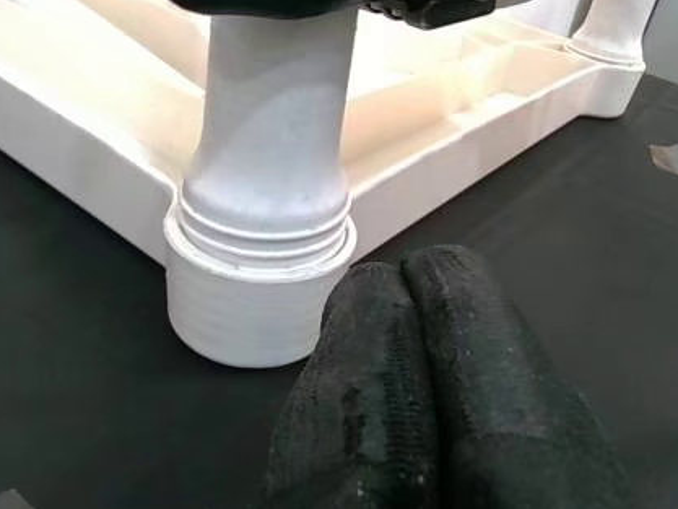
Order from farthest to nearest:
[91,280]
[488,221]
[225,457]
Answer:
[488,221] → [91,280] → [225,457]

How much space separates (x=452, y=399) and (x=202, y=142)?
126 mm

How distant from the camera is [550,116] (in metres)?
0.372

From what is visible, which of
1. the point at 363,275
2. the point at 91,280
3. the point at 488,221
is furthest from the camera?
the point at 488,221

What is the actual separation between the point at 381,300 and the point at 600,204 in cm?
29.0

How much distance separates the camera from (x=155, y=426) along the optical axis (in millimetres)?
174

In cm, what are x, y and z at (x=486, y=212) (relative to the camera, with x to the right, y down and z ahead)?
(6.9, -2.0, 30.8)

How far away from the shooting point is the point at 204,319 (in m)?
0.186

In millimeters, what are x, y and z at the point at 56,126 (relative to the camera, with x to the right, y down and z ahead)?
(-95, -43, 226)

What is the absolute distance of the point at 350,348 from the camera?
0.233 ft

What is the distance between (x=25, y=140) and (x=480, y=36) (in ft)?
0.980

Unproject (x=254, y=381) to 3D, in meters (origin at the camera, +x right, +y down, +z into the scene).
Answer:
(-0.024, 0.036, 0.192)

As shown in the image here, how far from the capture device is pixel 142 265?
0.734 ft

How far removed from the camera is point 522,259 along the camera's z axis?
0.280 m

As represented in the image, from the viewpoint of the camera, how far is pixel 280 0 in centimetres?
11.2

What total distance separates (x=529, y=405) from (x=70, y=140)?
0.658ft

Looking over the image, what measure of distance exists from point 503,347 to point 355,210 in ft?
0.508

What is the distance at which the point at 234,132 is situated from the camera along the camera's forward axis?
16.2cm

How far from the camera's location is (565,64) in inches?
16.40

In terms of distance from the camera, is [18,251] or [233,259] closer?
[233,259]

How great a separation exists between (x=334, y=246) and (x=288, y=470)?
12.6 centimetres

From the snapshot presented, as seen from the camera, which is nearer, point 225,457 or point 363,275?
point 363,275
